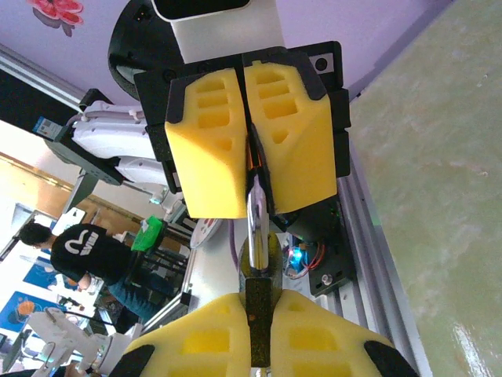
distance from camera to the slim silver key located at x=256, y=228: 0.08 m
